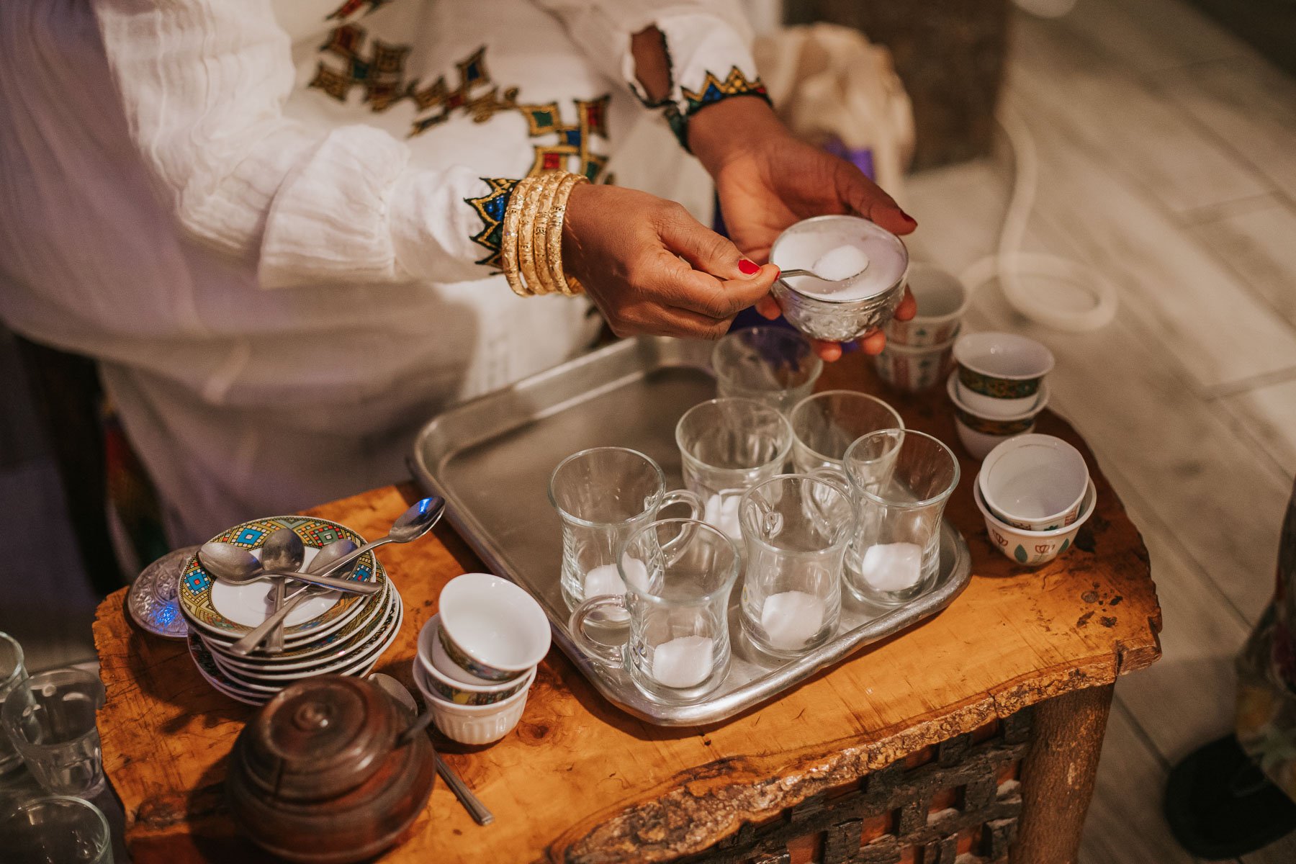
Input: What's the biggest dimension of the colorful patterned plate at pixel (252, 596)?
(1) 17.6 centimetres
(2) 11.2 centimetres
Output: 2
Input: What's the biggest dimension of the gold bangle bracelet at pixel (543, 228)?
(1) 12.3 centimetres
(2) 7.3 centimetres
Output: 2
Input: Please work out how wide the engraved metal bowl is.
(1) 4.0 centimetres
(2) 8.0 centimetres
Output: 2
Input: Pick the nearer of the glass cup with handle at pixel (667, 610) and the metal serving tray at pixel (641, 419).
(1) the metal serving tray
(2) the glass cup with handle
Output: 2
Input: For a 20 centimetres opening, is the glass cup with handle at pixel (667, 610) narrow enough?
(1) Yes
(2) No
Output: 1
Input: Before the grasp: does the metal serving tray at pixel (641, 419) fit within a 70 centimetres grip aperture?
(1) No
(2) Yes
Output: 2
